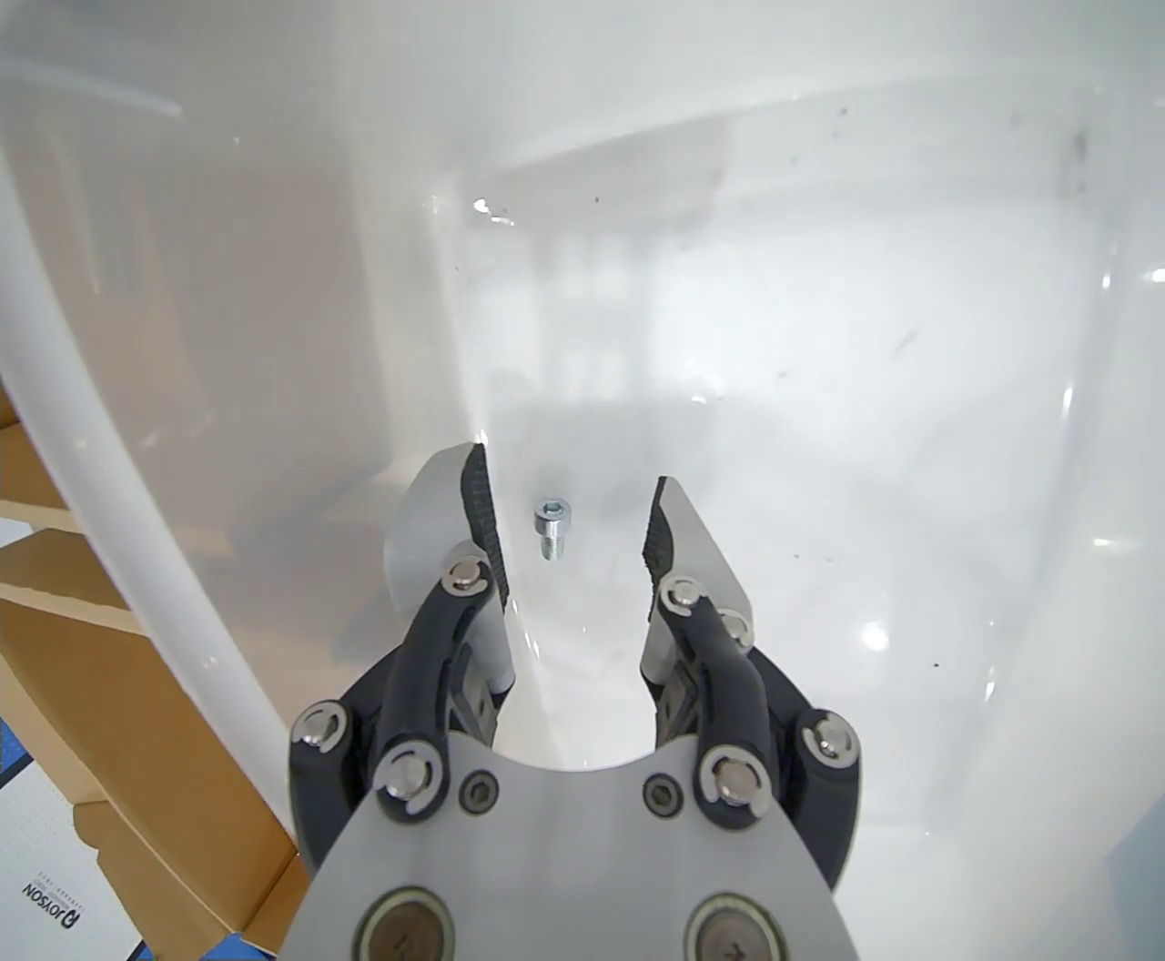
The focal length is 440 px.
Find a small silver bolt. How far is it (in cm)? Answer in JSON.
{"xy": [551, 530], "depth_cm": 15.1}
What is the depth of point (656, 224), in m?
0.113
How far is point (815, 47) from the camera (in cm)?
9.1
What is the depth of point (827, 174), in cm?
10.0
